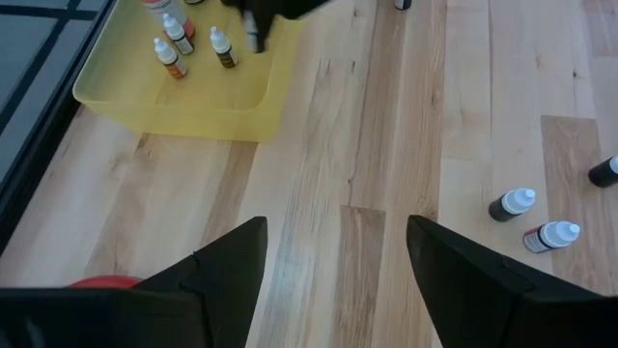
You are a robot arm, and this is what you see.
(1) Am I to the right of the yellow tray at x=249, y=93, meaning I should slide left?
Solution: Yes.
(2) Determine the lateral and vertical displacement of the end effector required to align it with the dark food coloring bottle at x=222, y=46 in the end effector's frame. Roughly is fine. Write numbers in words.
Solution: Left by one hundred three millimetres, up by seventy-two millimetres.
(3) After going 100 millimetres forward, am I still short of the yellow tray?
Solution: Yes.
(4) From the fingertips, how far forward (along the gripper axis) is the dark food coloring bottle at x=222, y=46? Roughly is fine. Write numbers in words.
Solution: Two hundred fifty-five millimetres.
(5) Up or down from the gripper's aim in the wrist cam: how far to the yellow tray? Roughly is fine. Write numbers in words.
Solution: Up by twenty-five millimetres.
